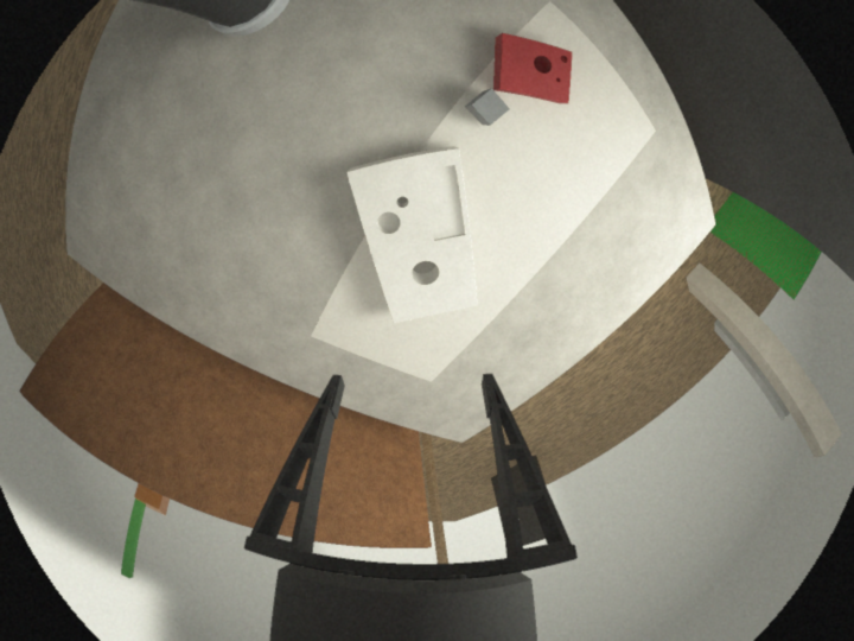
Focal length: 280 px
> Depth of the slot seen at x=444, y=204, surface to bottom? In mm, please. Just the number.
4
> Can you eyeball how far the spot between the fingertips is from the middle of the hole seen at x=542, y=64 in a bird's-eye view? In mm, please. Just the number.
236
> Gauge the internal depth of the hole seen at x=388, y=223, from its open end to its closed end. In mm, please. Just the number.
12
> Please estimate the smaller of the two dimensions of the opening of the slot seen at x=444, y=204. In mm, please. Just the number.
33
